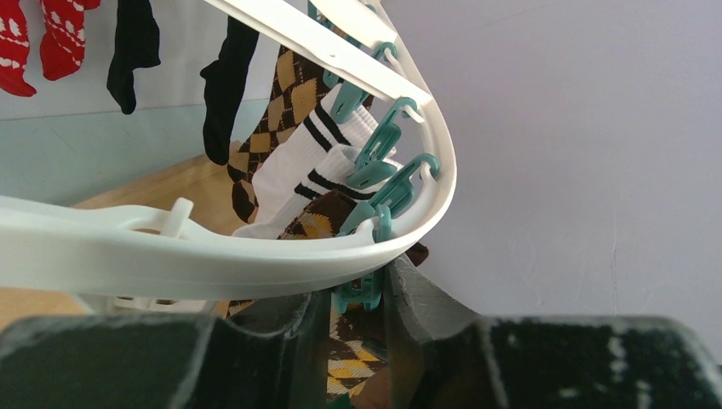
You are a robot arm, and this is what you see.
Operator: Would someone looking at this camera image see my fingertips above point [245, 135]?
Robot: No.
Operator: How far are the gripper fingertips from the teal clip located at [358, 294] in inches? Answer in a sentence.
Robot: That's about 0.8in.
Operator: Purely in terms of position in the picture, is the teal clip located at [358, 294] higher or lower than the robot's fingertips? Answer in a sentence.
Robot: In the picture, the teal clip located at [358, 294] appears lower than the robot's fingertips.
